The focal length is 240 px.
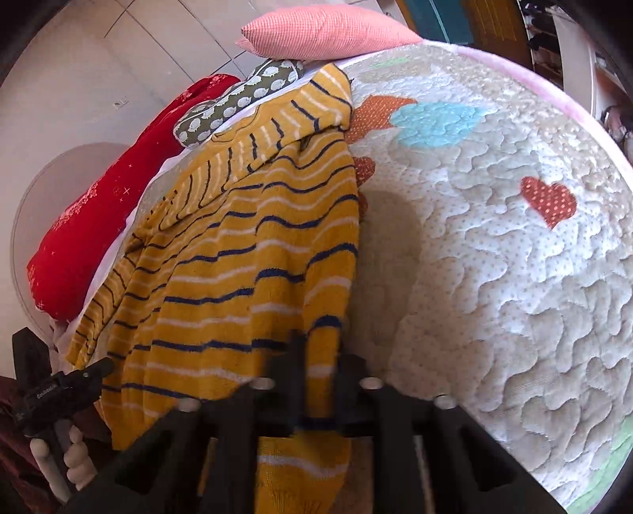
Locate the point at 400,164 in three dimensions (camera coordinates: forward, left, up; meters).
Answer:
(0.159, -0.065, 0.081)

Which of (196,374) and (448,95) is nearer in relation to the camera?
(196,374)

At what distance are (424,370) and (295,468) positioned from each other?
0.237 ft

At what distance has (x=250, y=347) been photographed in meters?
0.13

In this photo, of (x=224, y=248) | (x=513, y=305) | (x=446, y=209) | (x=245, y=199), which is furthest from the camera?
(x=245, y=199)

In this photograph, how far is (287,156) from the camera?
21.4 cm

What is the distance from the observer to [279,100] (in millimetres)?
329

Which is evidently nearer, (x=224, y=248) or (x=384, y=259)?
(x=384, y=259)

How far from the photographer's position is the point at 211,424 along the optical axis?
61mm

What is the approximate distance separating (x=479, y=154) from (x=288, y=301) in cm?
16.7

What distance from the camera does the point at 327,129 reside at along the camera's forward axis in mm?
220

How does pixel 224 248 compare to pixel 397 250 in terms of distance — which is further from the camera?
pixel 224 248

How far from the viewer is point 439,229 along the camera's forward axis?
12.2 centimetres

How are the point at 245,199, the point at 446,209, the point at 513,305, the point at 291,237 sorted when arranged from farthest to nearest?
the point at 245,199
the point at 291,237
the point at 446,209
the point at 513,305

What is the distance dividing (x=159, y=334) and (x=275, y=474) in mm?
148

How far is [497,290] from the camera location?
0.09 m

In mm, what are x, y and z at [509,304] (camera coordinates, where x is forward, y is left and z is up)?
(84, -91, -14)

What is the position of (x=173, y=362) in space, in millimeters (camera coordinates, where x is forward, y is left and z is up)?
(154, 106, -68)

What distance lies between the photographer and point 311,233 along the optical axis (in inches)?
6.16

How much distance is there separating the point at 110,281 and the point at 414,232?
54.6 cm

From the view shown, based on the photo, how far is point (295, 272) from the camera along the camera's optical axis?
144mm

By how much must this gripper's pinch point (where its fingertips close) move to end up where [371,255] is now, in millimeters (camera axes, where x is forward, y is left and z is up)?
(8, -33, 46)

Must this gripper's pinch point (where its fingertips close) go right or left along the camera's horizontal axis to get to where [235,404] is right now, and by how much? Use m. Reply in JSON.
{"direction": "left", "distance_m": 0.025}

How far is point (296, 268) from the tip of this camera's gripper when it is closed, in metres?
0.04

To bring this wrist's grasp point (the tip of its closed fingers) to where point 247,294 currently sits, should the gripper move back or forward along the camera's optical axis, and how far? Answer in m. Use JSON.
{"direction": "forward", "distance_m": 0.026}

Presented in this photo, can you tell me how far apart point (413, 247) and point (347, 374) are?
78mm

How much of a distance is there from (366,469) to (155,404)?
15.7 centimetres
